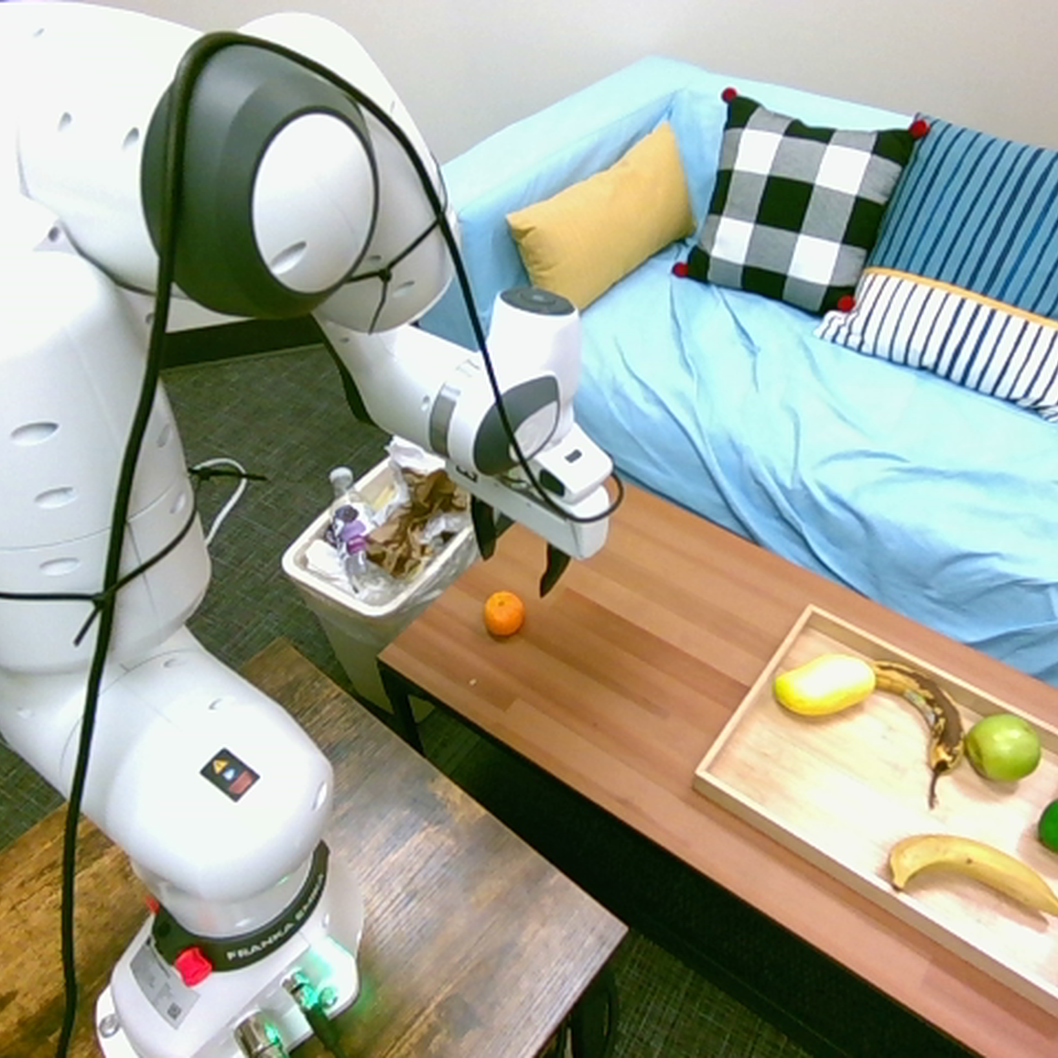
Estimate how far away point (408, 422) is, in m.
0.768
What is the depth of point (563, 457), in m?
0.866
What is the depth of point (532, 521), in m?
0.935
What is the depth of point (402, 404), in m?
0.764
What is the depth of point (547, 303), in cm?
79.1
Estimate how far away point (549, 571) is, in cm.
97.4
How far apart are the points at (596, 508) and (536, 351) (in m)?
0.184
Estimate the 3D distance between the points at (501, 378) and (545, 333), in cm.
5.9
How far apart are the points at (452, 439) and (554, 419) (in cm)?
9.6
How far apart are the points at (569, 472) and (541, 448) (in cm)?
7.1
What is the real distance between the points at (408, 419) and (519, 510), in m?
0.207
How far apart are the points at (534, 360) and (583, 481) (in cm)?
14.1
